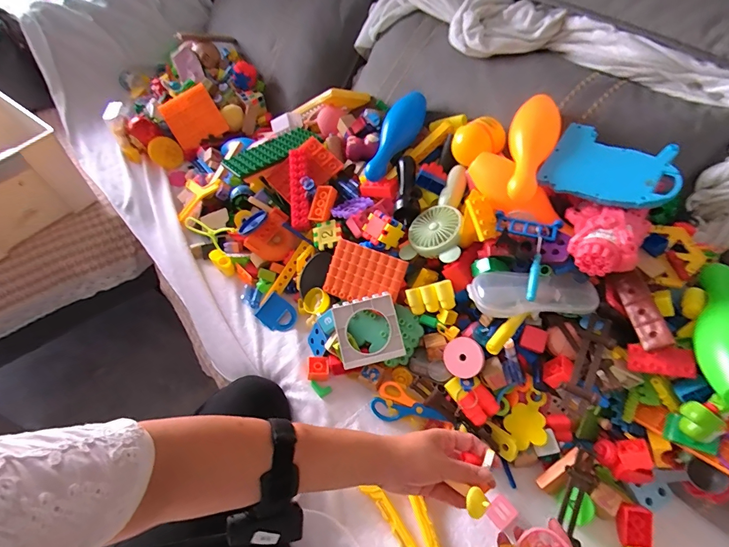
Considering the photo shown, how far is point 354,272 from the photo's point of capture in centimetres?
63.7

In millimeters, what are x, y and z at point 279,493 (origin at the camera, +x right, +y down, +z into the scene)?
(-79, 205, 363)

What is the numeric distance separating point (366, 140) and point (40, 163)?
676 mm

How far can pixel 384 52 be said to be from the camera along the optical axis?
87.3cm

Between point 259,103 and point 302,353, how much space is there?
0.725m

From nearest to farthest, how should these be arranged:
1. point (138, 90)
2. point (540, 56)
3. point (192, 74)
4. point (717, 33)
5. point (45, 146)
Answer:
1. point (717, 33)
2. point (540, 56)
3. point (45, 146)
4. point (192, 74)
5. point (138, 90)

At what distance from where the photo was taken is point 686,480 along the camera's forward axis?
0.454 m

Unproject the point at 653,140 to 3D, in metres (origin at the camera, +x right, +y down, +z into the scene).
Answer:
(0.406, -0.187, 0.550)

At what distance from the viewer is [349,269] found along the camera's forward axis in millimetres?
640

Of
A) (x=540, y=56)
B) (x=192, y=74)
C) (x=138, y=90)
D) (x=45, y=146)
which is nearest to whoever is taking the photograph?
(x=540, y=56)

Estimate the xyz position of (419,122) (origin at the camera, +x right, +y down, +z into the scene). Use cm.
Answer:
(10.3, -28.2, 72.8)

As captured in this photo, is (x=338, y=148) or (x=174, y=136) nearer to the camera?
(x=338, y=148)

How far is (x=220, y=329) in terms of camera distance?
27.26 inches

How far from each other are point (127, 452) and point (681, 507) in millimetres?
633

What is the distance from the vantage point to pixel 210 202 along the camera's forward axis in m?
0.803

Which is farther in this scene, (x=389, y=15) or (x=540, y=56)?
(x=389, y=15)

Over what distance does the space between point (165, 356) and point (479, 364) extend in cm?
98.5

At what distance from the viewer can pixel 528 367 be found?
0.548 meters

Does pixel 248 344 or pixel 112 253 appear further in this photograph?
pixel 112 253

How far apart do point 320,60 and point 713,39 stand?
767 millimetres

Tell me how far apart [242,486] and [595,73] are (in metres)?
0.744

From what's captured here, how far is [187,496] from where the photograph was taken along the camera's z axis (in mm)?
316

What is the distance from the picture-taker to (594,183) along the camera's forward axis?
49.7 centimetres
